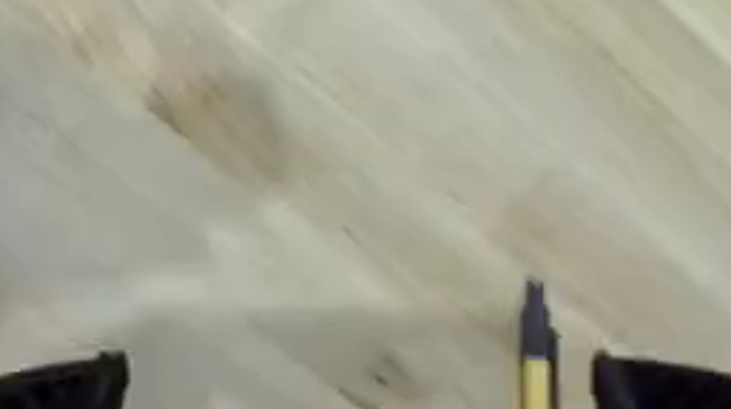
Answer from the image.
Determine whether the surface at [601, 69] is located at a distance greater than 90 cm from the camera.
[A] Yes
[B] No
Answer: B
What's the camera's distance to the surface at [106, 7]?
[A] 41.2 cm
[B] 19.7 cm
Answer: A
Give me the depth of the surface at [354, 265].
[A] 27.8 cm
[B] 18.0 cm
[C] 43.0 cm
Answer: C
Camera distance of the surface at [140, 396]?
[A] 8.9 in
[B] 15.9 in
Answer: B
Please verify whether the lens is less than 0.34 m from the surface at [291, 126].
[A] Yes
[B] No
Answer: B
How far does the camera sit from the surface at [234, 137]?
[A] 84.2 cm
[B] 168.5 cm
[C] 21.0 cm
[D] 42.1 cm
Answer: D
